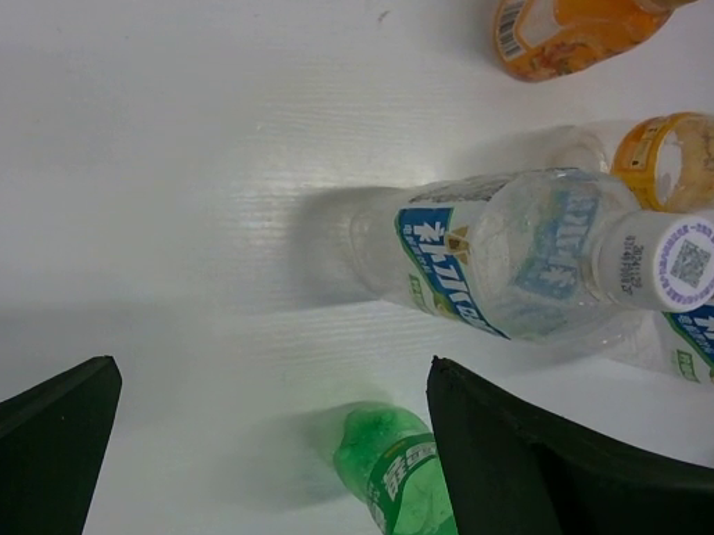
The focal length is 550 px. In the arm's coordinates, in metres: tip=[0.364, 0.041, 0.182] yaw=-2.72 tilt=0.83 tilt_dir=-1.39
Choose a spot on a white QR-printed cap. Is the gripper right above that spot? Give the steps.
White QR-printed cap: pixel (657, 259)
Spot straight below the gripper: (204, 313)
Gap right in the image ≈ 0.112 m
Gap up in the image ≈ 0.029 m
Image right, in the arm's axes = (cos(yaw), sin(yaw)) = (cos(-2.72), sin(-2.72)) = (-0.912, -0.409)
Image up, in the arm's axes = (-sin(yaw), cos(yaw)) = (0.409, -0.912)
Move = gap right * image right + gap up * image up = 0.112 * (-0.912, -0.409) + 0.029 * (0.409, -0.912) = (-0.090, -0.072) m
Goal = tip + move = (0.364, 0.041) + (-0.090, -0.072) = (0.274, -0.031) m
Length of the move = sqrt((-0.090)^2 + (-0.072)^2) = 0.115 m
Lined up (within 0.02 m)? 0.115 >= 0.02, so no
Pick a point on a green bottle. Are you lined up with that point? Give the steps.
Green bottle: pixel (387, 462)
Spot straight below the gripper: (204, 313)
Gap right in the image ≈ 0.086 m
Gap up in the image ≈ -0.075 m
Image right, in the arm's axes = (cos(yaw), sin(yaw)) = (cos(-2.72), sin(-2.72)) = (-0.912, -0.409)
Image up, in the arm's axes = (-sin(yaw), cos(yaw)) = (0.409, -0.912)
Move = gap right * image right + gap up * image up = 0.086 * (-0.912, -0.409) + (-0.075) * (0.409, -0.912) = (-0.109, 0.033) m
Goal = tip + move = (0.364, 0.041) + (-0.109, 0.033) = (0.255, 0.074) m
Length of the move = sqrt((-0.109)^2 + 0.033^2) = 0.114 m
Lined up (within 0.02 m)? 0.114 >= 0.02, so no
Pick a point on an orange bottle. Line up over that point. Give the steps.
Orange bottle: pixel (562, 21)
Spot straight below the gripper: (204, 313)
Gap right in the image ≈ 0.189 m
Gap up in the image ≈ 0.157 m
Image right, in the arm's axes = (cos(yaw), sin(yaw)) = (cos(-2.72), sin(-2.72)) = (-0.912, -0.409)
Image up, in the arm's axes = (-sin(yaw), cos(yaw)) = (0.409, -0.912)
Move = gap right * image right + gap up * image up = 0.189 * (-0.912, -0.409) + 0.157 * (0.409, -0.912) = (-0.108, -0.220) m
Goal = tip + move = (0.364, 0.041) + (-0.108, -0.220) = (0.256, -0.179) m
Length of the move = sqrt((-0.108)^2 + (-0.220)^2) = 0.245 m
Lined up before the move (within 0.02 m)? 0.245 >= 0.02, so no
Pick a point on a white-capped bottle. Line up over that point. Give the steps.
White-capped bottle: pixel (546, 257)
Spot straight below the gripper: (204, 313)
Gap right in the image ≈ 0.103 m
Gap up in the image ≈ 0.030 m
Image right, in the arm's axes = (cos(yaw), sin(yaw)) = (cos(-2.72), sin(-2.72)) = (-0.912, -0.409)
Image up, in the arm's axes = (-sin(yaw), cos(yaw)) = (0.409, -0.912)
Move = gap right * image right + gap up * image up = 0.103 * (-0.912, -0.409) + 0.030 * (0.409, -0.912) = (-0.082, -0.069) m
Goal = tip + move = (0.364, 0.041) + (-0.082, -0.069) = (0.282, -0.028) m
Length of the move = sqrt((-0.082)^2 + (-0.069)^2) = 0.107 m
Lined up before the move (within 0.02 m)? 0.107 >= 0.02, so no
